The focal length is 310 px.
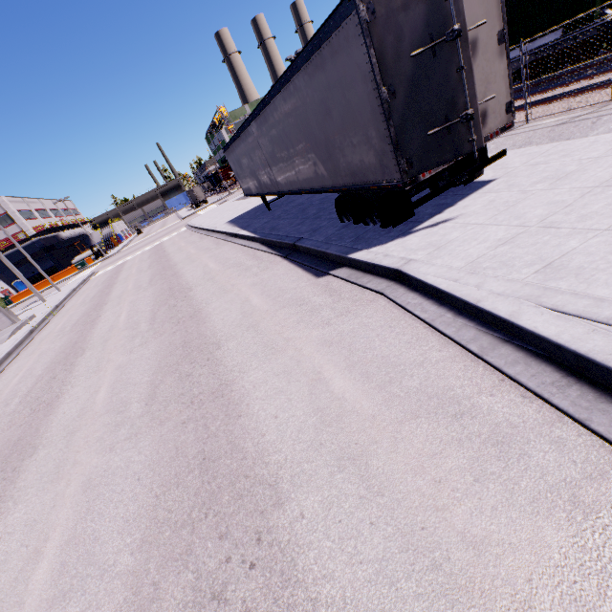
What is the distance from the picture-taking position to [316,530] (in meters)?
2.46

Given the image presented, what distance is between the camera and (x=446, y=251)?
4.78 m

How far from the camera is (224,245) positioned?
49.0 feet

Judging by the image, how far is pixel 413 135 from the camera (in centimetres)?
507

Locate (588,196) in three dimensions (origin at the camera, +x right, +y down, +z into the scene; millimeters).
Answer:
(4047, -1568, 4383)

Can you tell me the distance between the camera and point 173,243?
83.9ft

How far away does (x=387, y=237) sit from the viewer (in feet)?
20.6

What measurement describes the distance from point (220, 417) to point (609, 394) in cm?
401

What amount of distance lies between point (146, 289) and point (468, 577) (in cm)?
1473

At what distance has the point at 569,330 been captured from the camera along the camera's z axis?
8.79 ft

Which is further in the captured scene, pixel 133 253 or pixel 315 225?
pixel 133 253

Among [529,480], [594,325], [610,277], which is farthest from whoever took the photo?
[610,277]

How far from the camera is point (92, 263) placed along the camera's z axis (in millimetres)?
50562

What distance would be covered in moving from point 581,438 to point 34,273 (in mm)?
73429

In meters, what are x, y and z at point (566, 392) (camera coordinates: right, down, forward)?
(2.11, 0.70, 2.47)

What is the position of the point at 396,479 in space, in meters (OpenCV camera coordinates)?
(0.75, 1.43, 2.53)

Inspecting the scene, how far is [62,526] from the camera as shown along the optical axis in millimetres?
3691

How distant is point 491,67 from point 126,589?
28.4 feet

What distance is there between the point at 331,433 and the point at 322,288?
3.46 meters

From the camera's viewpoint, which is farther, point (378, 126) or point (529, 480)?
point (378, 126)

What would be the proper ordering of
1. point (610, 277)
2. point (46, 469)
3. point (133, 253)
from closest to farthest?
point (610, 277) → point (46, 469) → point (133, 253)

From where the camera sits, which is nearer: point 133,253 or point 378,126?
point 378,126

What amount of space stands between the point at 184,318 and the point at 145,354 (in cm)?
136
